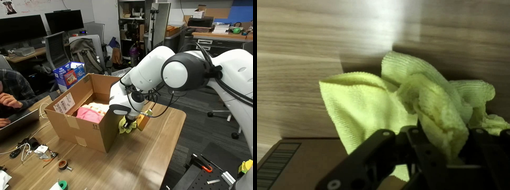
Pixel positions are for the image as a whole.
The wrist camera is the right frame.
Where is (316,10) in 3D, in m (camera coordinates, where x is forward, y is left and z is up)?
(0.164, 0.055, 0.070)

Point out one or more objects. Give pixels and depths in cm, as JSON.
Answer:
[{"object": "yellow-green towel", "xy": [370, 105], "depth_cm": 16.9}]

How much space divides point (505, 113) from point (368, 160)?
5.79 inches

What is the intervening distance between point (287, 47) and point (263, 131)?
0.17 m

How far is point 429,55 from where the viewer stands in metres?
0.16

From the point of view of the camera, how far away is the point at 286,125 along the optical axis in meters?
0.28

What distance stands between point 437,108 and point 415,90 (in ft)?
0.07

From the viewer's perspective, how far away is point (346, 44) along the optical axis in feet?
0.58

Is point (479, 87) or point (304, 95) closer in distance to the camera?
point (479, 87)

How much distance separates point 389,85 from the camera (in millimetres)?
153

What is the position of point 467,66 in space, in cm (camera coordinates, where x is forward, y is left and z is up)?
(15.8, -7.1, 2.4)

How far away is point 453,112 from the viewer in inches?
4.78

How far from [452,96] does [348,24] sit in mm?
103

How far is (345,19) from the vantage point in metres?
0.16

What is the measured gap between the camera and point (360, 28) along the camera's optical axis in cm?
16.3

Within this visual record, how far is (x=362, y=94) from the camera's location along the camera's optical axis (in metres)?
0.17

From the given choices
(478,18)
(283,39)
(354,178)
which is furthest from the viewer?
(283,39)

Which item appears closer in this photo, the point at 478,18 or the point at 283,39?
the point at 478,18
